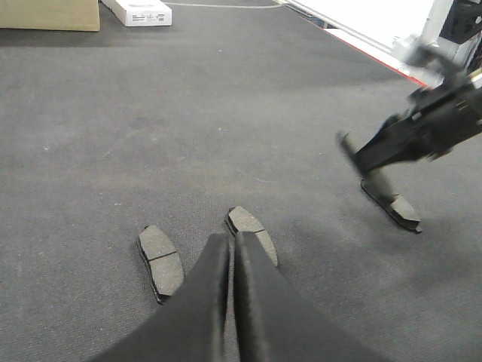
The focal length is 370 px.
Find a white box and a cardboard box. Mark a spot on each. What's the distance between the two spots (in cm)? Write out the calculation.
White box: pixel (134, 13), depth ≈ 104.8 cm
Cardboard box: pixel (19, 14), depth ≈ 90.5 cm
Offset across the image ≈ 24.9 cm
Depth offset = 104.8 - 90.5 = 14.3 cm
Straight-line distance = √(offset across the image² + depth offset²) = √(24.9² + 14.3²) = 28.7 cm
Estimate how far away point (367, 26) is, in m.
1.182
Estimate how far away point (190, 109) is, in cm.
70.8
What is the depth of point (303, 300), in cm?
8.5
